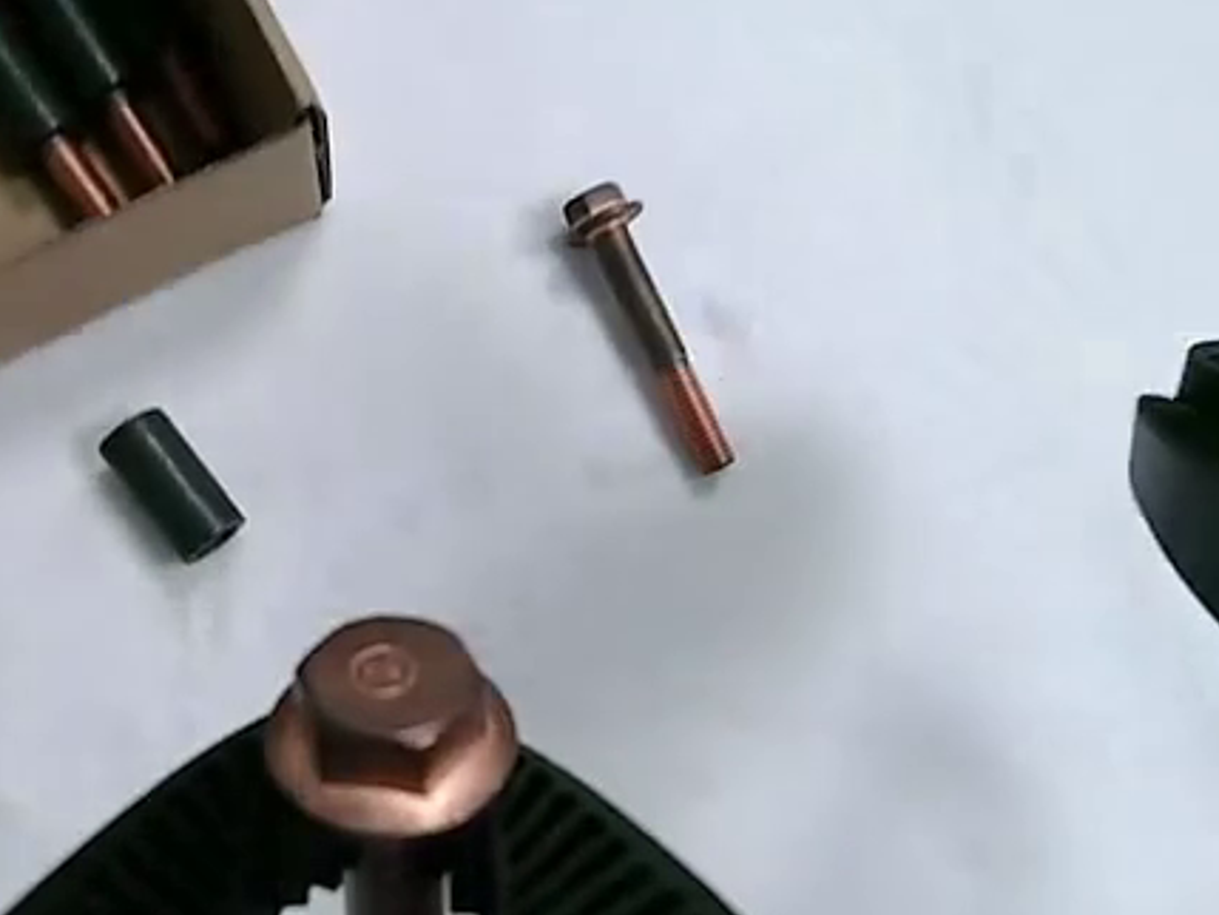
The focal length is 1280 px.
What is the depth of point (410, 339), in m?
0.30
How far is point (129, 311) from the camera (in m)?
0.29
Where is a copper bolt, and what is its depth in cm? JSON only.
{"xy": [600, 214], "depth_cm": 29.1}
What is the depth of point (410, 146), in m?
0.30
